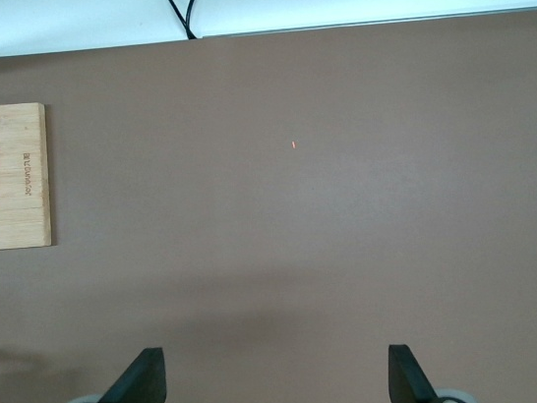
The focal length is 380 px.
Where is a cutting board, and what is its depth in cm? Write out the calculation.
Position in the image: (17, 169)
Edge pixels: (18, 104), (18, 247)
Size in the image = 247 − 104 = 143 px
Actual size ≈ 23.7 cm
Depth = focal length × actual size / size in the image = 380 × 23.7 / 143 = 63.0 cm
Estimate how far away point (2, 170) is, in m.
0.62
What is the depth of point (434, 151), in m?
0.63
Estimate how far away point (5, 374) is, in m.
0.62
